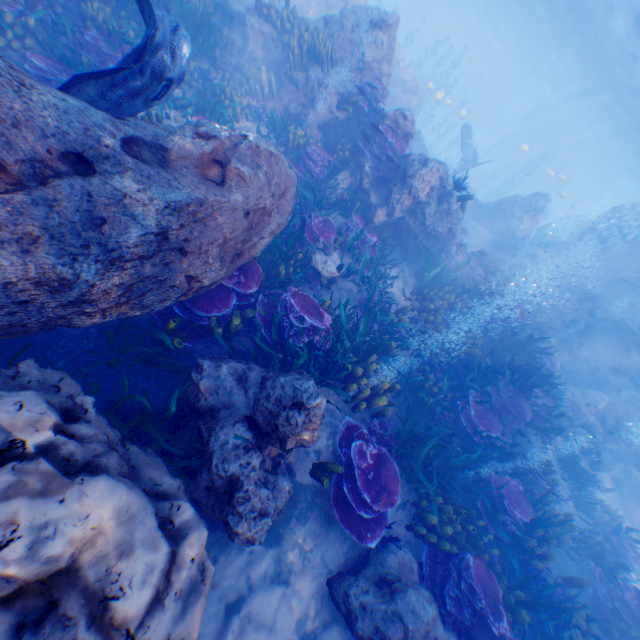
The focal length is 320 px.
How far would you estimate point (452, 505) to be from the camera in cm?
648

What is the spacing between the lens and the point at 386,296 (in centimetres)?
870

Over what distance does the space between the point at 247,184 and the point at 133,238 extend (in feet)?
6.26

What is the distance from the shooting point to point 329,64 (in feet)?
32.1

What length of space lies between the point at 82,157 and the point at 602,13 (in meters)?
29.5

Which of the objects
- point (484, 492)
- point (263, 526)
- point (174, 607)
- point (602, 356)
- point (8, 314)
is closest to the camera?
point (174, 607)

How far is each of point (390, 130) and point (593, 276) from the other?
54.7ft

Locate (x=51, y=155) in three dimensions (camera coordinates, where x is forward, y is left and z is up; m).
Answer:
(3.23, 2.71, 1.66)

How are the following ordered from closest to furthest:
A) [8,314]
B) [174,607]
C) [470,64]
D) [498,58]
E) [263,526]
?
[174,607]
[8,314]
[263,526]
[498,58]
[470,64]

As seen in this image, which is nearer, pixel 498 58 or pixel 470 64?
pixel 498 58

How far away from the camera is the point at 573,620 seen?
6586 mm

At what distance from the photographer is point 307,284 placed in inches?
305

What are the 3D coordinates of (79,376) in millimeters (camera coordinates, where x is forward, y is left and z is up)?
(4055, 3047, -716)

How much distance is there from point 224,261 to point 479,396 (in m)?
6.81

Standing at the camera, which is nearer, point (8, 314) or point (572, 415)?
point (8, 314)

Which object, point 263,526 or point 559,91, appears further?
point 559,91

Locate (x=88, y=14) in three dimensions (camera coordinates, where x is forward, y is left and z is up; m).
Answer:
(6.86, 4.97, 6.55)

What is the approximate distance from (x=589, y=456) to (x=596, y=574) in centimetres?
699

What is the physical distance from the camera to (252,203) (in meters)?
4.90

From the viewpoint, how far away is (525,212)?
1841 centimetres

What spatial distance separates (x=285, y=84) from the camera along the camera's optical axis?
977cm

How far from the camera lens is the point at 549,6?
23.6 metres

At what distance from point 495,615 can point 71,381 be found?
6.87m
